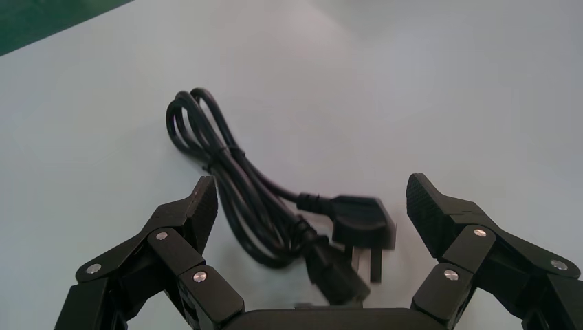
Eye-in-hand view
Query: What distance is the surface at (550,149) from the camera at, in inches?
Result: Roughly 8.3 inches.
Query: Can you tell how far the surface at (140,190) is from the camera, in inches?
Result: Roughly 10.1 inches.
Query: quick q: the surface at (493,30) under 5 inches from the cam? True or false?
Result: False.
Query: nearer the camera? the surface at (312,189) or the surface at (449,304)
Result: The surface at (449,304).
Query: What depth would a depth sensor at the camera report for the surface at (132,177), in inches?
Result: Roughly 10.4 inches.
